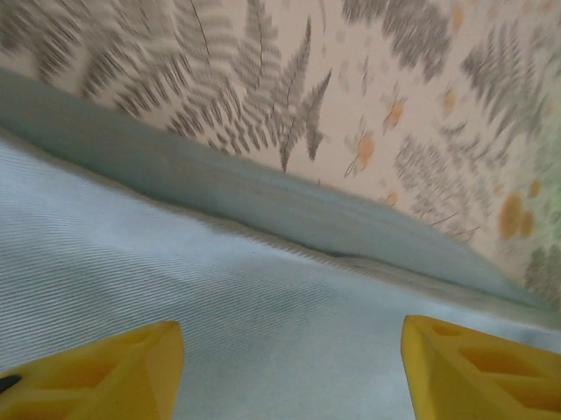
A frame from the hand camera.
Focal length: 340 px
For the spot at pixel (283,381) versus the spot at pixel (192,115), the deeper object is the spot at pixel (283,381).
From the lens, the spot at pixel (88,60) is about 0.123 metres away.
From the camera's viewpoint, the farther of the spot at pixel (112,116) and the spot at pixel (423,103) is the spot at pixel (423,103).
Going straight from the spot at pixel (88,60) to the spot at pixel (423,103) covers 0.202 metres.
